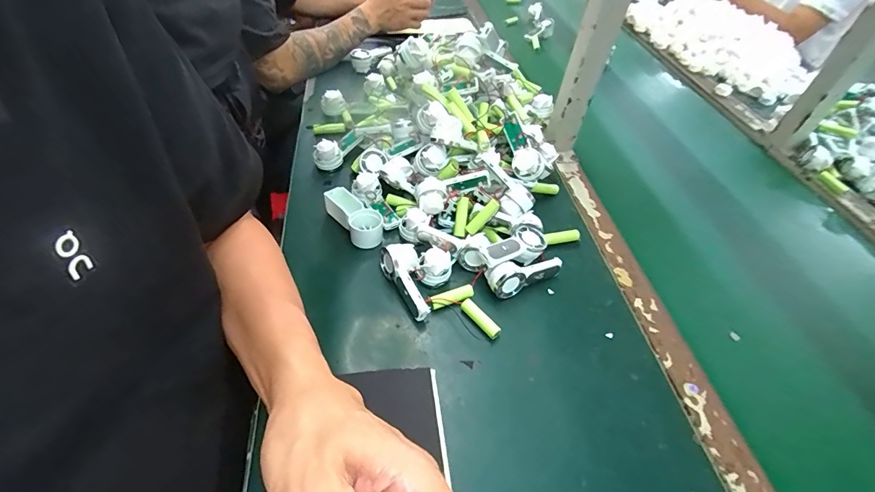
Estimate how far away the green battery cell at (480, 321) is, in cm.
43.7
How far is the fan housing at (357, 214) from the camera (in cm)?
51.5
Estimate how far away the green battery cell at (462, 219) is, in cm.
50.4
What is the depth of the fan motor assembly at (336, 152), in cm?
61.0
